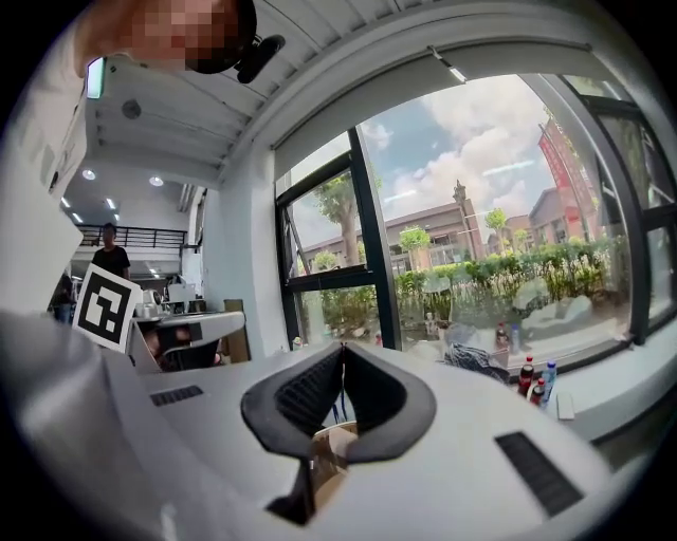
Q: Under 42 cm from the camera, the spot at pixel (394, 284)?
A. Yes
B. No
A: B
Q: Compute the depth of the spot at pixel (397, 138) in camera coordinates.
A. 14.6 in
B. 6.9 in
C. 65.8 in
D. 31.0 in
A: D
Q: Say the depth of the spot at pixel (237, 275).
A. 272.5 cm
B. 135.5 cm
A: B
